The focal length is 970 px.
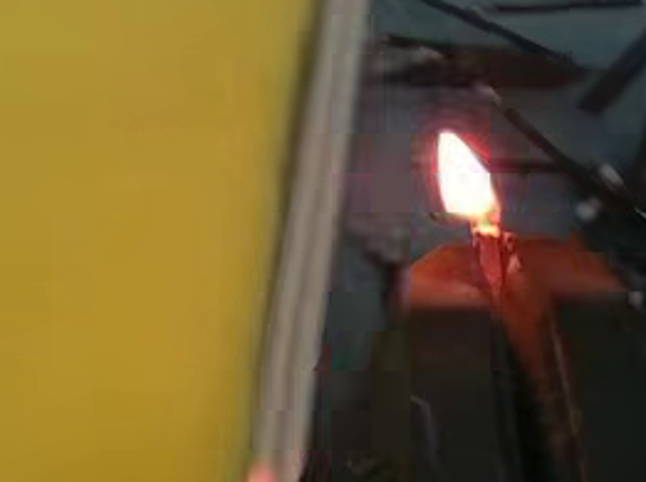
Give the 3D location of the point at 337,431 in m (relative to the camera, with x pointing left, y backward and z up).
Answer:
(-0.001, -0.072, -0.014)

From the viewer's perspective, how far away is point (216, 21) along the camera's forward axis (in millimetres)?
232

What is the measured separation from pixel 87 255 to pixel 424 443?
5.57 inches

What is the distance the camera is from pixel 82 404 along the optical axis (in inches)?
7.24

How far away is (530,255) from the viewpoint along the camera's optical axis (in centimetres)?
8.5

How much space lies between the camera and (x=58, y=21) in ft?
0.730

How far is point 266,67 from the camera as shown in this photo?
228 mm

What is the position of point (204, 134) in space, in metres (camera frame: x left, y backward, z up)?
(0.026, -0.217, 0.024)

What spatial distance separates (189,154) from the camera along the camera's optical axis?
213 millimetres

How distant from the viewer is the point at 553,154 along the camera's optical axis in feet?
0.779

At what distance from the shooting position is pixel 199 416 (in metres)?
0.187

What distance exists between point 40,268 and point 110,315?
1.7 centimetres

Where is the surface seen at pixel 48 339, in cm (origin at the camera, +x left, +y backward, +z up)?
(5.1, -18.8, -1.8)

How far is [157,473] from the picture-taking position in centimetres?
18.1
